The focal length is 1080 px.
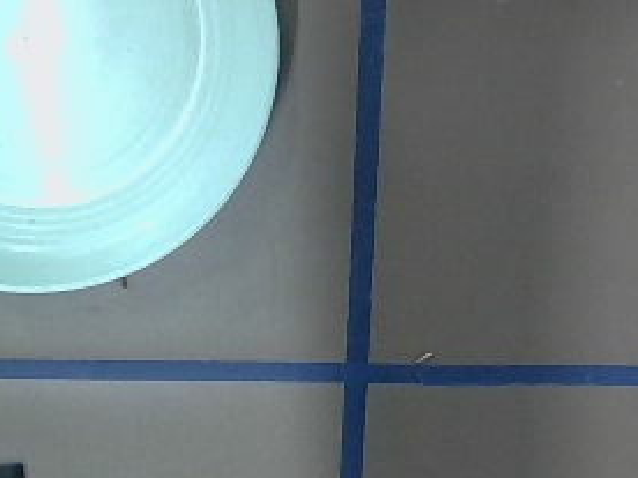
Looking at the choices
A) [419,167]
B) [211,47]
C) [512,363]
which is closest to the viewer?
[211,47]

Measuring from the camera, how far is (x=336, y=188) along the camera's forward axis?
0.445 m

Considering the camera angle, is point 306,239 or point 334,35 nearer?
point 334,35

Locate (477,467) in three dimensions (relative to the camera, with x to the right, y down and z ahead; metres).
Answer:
(0.071, 0.103, 0.494)

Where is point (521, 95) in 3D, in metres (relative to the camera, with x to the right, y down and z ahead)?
(0.080, -0.057, 0.434)

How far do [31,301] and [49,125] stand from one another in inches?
3.18

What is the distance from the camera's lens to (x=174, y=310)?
46.2cm

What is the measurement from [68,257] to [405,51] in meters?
0.158

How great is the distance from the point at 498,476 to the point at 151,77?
238 mm

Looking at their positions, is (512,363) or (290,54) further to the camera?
(512,363)

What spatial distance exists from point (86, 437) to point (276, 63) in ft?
0.638

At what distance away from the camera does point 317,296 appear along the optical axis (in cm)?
46.2

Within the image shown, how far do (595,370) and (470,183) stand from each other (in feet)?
0.342

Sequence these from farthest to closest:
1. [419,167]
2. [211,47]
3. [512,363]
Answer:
[512,363]
[419,167]
[211,47]

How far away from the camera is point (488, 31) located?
424 mm

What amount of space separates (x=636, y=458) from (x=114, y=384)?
23.6cm

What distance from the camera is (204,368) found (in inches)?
18.58

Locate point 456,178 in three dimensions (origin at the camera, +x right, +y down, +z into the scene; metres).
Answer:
(0.056, -0.025, 0.445)

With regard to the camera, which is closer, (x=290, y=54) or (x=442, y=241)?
(x=290, y=54)

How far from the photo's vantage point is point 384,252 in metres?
0.456

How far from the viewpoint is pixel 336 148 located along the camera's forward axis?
0.439m

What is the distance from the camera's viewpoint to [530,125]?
43.8 cm

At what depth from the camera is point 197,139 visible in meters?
0.422
